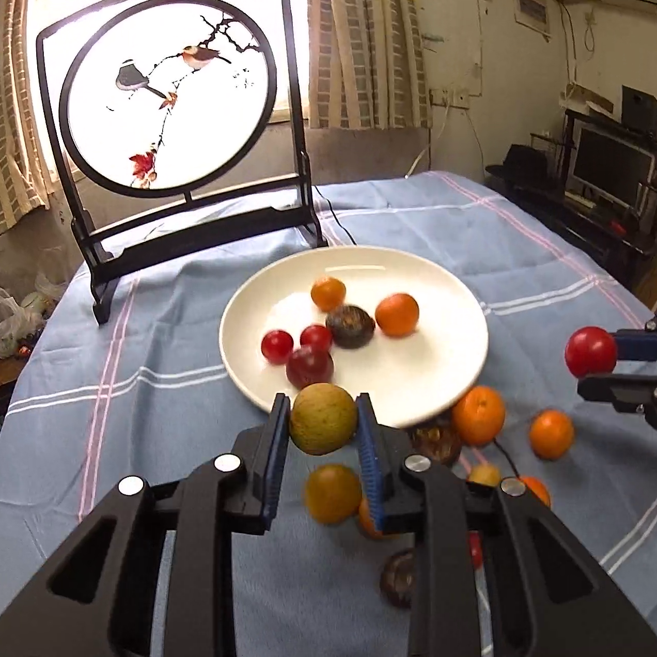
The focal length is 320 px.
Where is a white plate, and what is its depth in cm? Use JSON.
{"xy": [416, 376], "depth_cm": 27.0}
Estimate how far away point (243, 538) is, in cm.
17.6
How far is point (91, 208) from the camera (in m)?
0.91
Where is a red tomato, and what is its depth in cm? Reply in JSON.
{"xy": [278, 343], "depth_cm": 27.8}
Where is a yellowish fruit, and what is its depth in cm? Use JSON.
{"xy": [332, 495], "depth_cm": 17.5}
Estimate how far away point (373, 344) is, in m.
0.30
